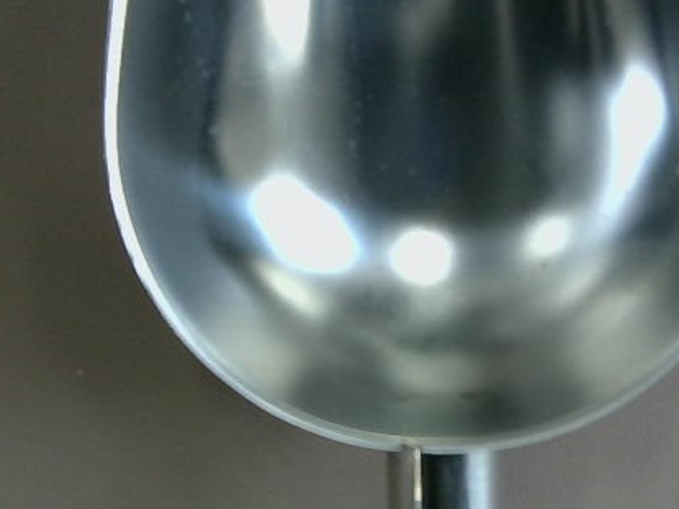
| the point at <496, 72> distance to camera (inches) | 5.4 |
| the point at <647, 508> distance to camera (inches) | 6.5 |
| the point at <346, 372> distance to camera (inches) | 5.1 |
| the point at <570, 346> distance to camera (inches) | 5.0 |
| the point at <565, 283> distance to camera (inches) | 5.2 |
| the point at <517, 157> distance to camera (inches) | 5.4 |
